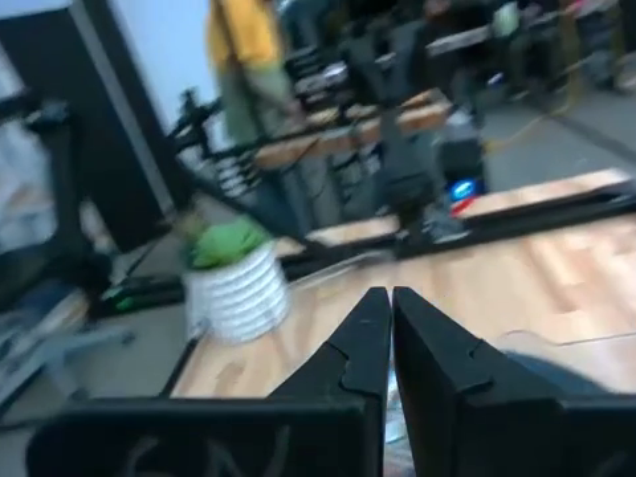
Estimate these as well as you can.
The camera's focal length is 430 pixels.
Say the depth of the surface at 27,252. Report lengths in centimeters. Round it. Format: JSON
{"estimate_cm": 216}
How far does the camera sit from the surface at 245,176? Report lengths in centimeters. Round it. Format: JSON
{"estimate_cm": 186}
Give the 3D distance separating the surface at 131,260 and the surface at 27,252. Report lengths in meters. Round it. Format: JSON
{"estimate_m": 1.17}
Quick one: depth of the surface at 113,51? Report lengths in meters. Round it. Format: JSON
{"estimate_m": 0.64}
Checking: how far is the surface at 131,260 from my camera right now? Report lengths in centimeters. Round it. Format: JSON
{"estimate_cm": 332}
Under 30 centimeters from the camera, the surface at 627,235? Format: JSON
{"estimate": false}
